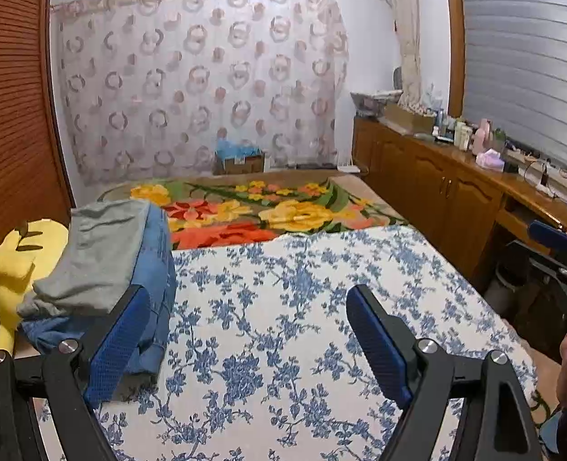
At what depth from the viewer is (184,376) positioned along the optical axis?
0.906 ft

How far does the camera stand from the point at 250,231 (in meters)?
1.007

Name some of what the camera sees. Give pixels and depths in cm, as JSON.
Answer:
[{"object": "folded pants", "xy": [146, 274], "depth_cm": 29.8}, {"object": "yellow plush toy", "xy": [12, 270], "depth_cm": 38.1}]

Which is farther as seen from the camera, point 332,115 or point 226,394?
point 332,115

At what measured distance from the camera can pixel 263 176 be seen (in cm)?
148.3

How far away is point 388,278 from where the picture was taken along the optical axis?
442 millimetres

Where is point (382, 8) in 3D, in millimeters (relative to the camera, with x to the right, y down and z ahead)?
(906, -1804, 1696)

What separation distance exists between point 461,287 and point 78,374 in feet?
1.720

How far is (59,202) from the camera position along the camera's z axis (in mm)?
917

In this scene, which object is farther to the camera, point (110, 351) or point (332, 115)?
point (332, 115)

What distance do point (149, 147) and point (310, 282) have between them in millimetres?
1848

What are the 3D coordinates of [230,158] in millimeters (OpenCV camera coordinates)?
(-353, -487, 1840)

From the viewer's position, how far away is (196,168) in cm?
199.9

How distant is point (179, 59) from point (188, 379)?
77.33 inches

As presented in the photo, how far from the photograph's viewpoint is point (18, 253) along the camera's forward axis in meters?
0.424

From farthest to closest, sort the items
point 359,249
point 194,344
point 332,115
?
1. point 332,115
2. point 359,249
3. point 194,344

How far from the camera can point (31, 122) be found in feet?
2.192

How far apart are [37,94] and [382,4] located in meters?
2.469
